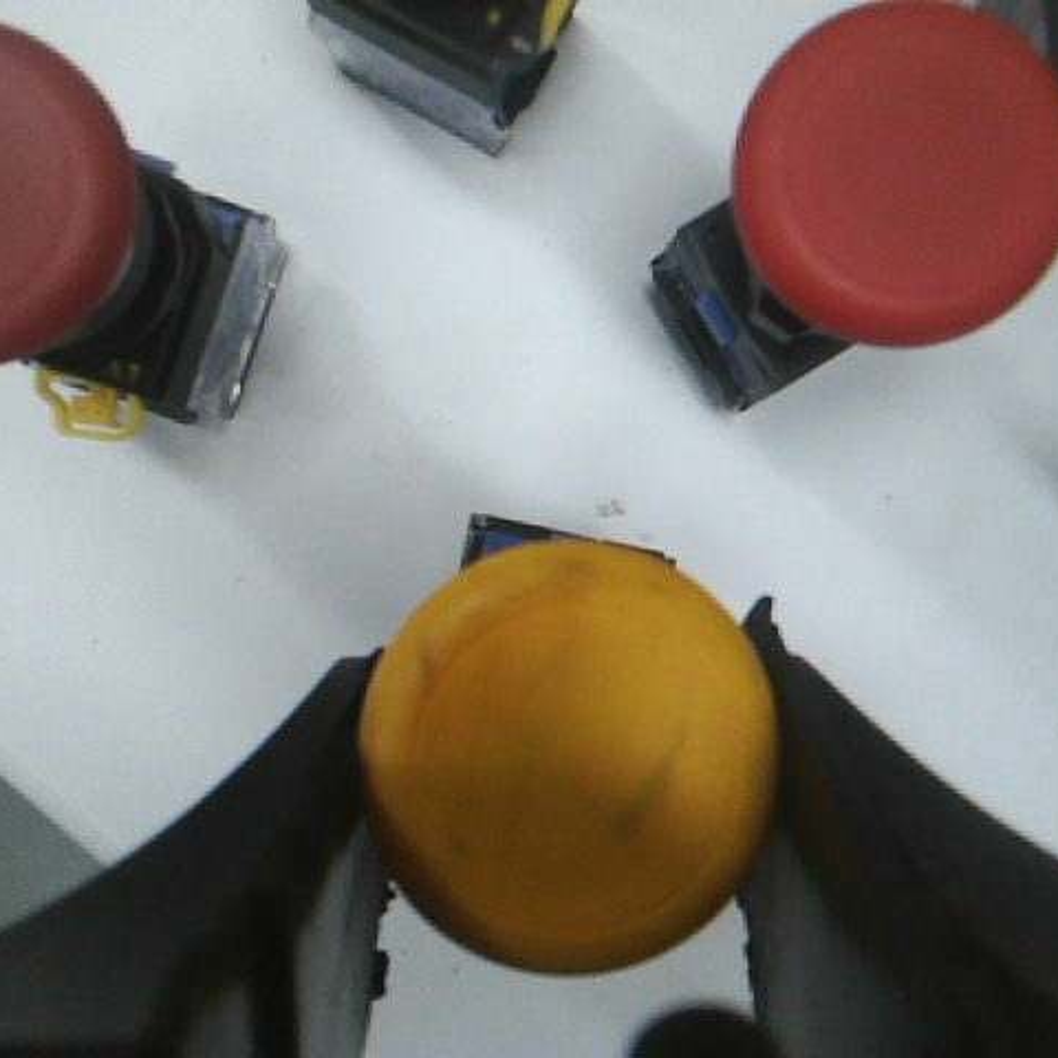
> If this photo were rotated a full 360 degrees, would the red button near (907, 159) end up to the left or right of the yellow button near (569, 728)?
right
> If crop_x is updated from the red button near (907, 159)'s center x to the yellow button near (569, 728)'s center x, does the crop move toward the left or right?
left
